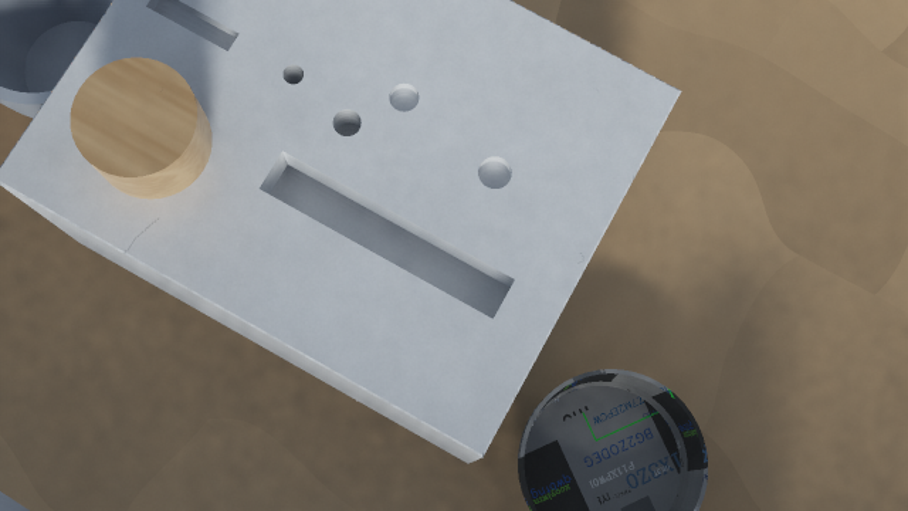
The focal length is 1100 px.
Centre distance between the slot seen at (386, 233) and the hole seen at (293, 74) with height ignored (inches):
1.9
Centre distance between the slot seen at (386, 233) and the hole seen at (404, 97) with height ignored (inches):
1.4
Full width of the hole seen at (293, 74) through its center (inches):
0.2
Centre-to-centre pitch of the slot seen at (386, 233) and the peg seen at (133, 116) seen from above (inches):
2.5
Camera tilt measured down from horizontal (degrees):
78
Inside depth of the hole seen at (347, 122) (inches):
0.4
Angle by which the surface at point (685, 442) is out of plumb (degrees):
6
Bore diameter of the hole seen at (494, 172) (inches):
0.3
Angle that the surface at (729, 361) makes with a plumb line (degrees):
90
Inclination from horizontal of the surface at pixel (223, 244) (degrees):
0
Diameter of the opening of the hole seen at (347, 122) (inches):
0.3
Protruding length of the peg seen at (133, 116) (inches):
0.8
